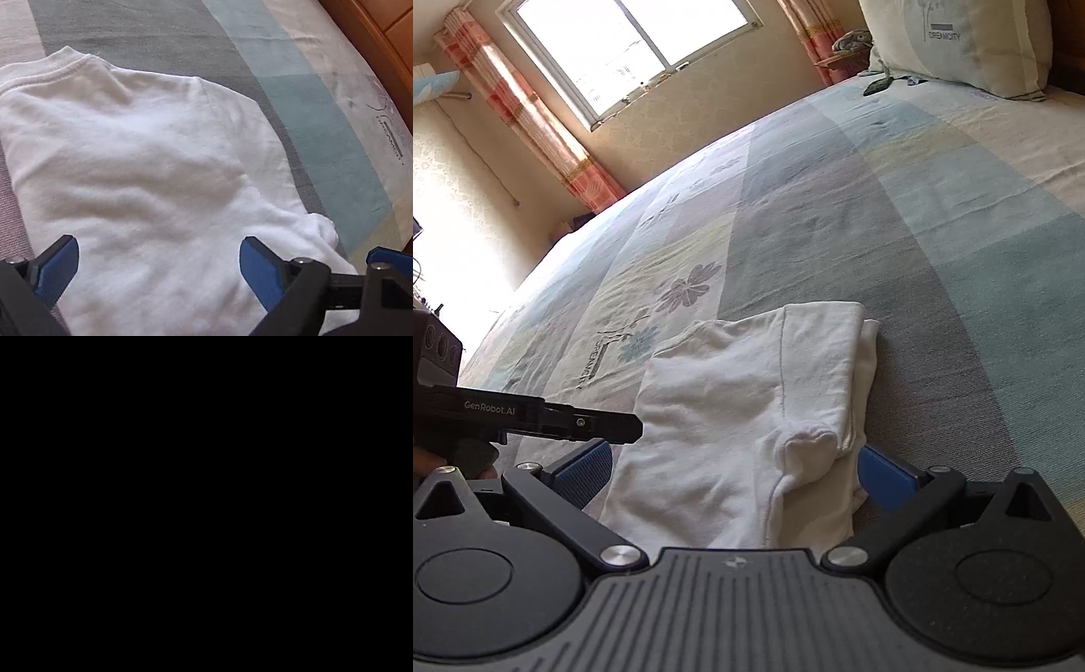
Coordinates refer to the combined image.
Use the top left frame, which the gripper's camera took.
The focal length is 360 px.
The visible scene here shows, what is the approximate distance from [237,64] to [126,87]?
185 mm

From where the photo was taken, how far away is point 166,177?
224 mm

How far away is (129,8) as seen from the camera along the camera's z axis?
0.33 metres

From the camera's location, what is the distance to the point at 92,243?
17.8 centimetres

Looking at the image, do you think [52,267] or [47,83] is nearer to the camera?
[52,267]

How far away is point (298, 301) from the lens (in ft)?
0.27

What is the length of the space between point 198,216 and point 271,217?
6.1 centimetres

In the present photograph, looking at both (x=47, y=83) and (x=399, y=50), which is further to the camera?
(x=399, y=50)

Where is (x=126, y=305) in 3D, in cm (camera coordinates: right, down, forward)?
(-4.1, 7.3, 17.6)

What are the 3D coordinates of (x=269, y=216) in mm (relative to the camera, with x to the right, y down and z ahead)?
(47, 36, 261)

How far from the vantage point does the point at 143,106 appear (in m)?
0.25

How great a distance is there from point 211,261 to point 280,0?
1.780ft

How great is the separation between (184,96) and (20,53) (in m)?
0.13

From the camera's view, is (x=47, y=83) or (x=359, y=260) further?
(x=359, y=260)

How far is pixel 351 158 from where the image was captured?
0.46 m

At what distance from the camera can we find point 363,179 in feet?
1.49

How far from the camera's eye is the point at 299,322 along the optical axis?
0.233ft
